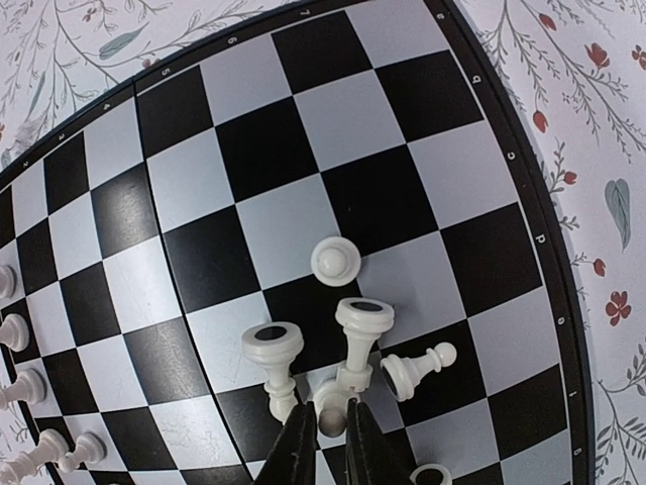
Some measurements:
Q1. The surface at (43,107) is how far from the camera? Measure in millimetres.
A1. About 152 mm.

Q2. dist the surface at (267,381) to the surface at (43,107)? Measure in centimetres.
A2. Around 20.5 cm, point to point.

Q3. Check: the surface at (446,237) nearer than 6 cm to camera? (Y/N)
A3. N

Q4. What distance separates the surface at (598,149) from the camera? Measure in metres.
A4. Estimated at 0.120 m.

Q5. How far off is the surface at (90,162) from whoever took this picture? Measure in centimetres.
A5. Maybe 12.6 cm.

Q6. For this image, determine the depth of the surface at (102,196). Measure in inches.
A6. About 4.9 in from the camera.

